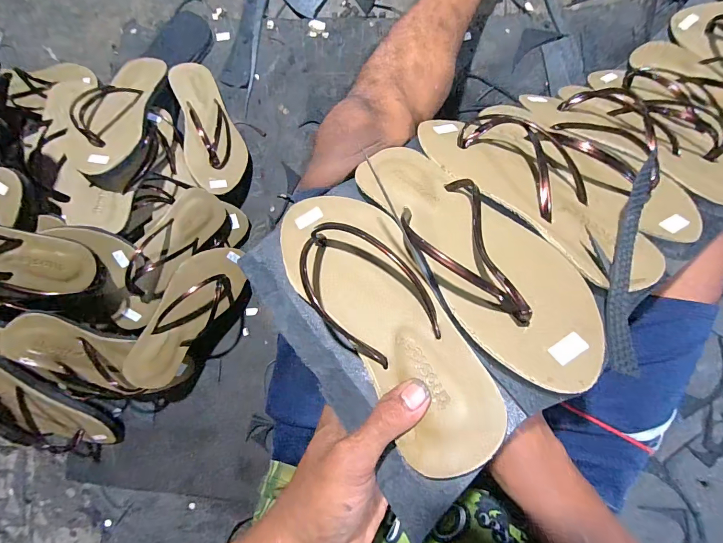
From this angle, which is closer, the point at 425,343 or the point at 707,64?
the point at 425,343

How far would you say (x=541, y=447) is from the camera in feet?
0.82

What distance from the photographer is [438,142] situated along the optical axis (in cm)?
35.2

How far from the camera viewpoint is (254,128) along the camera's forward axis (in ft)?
1.98

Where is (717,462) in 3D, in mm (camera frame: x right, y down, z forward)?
(525, 280, 515)

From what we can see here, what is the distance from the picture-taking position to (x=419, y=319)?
0.25m

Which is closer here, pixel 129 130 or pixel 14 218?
pixel 14 218

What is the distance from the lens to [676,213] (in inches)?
11.60

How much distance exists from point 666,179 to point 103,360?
2.291 ft

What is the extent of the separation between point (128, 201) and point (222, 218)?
0.418ft

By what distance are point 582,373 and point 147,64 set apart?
2.330 ft

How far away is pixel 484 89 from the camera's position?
0.56m

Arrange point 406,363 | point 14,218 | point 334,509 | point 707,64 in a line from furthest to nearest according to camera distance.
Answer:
point 707,64
point 14,218
point 406,363
point 334,509

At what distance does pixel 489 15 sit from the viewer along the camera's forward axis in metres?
0.56

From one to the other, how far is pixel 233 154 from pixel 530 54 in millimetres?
503

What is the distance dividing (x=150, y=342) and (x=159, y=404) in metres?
0.15

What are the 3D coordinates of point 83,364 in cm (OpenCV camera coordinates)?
(-39.3, 13.1, 49.5)

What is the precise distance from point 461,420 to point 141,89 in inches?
25.49

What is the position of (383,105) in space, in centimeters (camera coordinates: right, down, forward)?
(2.3, -17.0, 35.9)

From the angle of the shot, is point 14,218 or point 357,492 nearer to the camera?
point 357,492

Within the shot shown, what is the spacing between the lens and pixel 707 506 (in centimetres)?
50.7

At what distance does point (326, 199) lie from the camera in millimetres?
322

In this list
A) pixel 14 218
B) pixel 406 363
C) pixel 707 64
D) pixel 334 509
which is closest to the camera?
pixel 334 509
